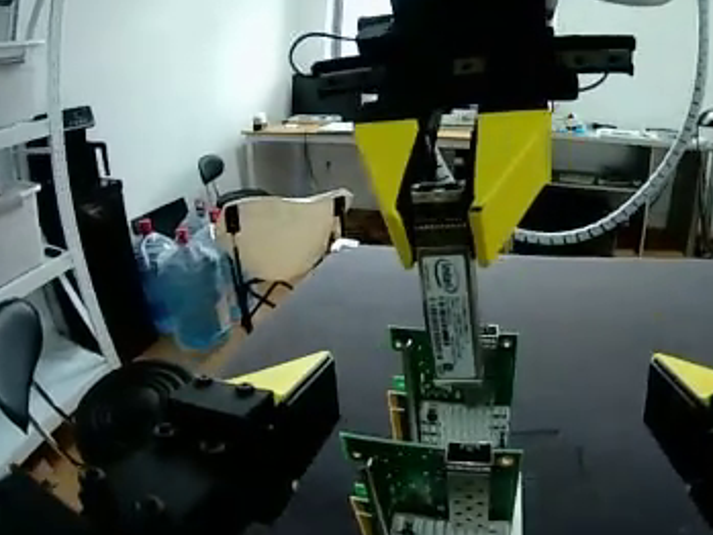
Input: In terms of distance to the camera, which is greater: the point at column 348, row 139 or the point at column 413, row 421?
Output: point at column 348, row 139
Input: Work out whether the point at column 193, row 286 or the point at column 675, row 352 is the more distant one.
Output: point at column 193, row 286
Input: Give the 3D distance separating the point at column 254, row 99 and the point at column 413, row 421. Measure in feet. Digits only.
Output: 9.7
Input: The point at column 532, row 370 and the point at column 254, row 99: which of them is farther from the lens?
Output: point at column 254, row 99
Input: If I'm looking through this camera, how far away is the point at column 219, row 43? Measure in feet. Digits only.
Output: 7.8
Input: The point at column 193, row 286 to the point at column 532, row 370, how far? Measure in feet. Digits only.
Output: 5.1
Input: Estimate how far the point at column 348, row 139 lies from the point at column 219, row 43 in the physical scene. Measure in feet. Digits only.
Output: 3.5
